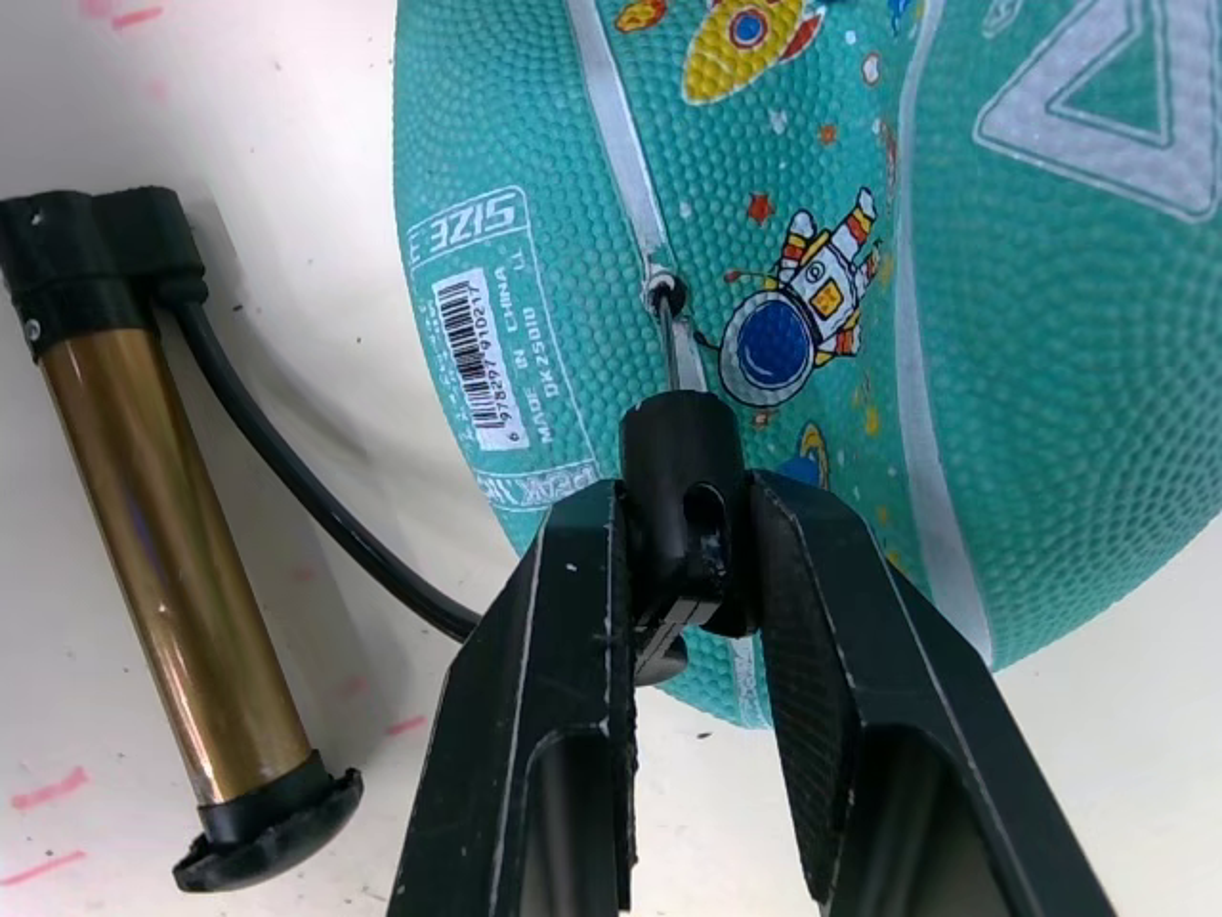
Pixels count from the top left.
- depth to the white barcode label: 13.1 centimeters.
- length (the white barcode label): 3.2 centimeters.
